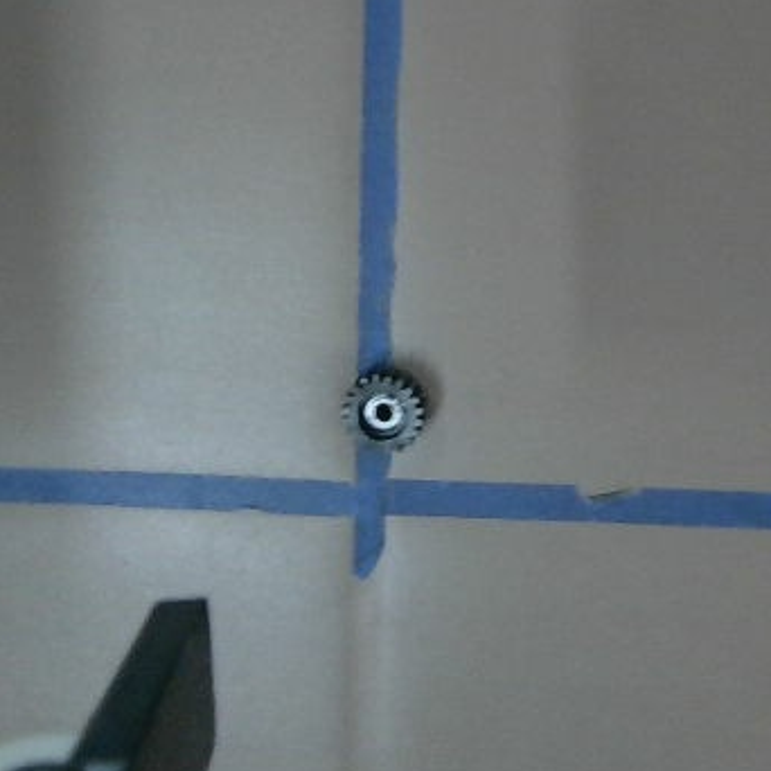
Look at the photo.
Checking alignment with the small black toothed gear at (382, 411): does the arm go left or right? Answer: Left.
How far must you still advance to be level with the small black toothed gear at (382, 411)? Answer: Approximately 12 centimetres.
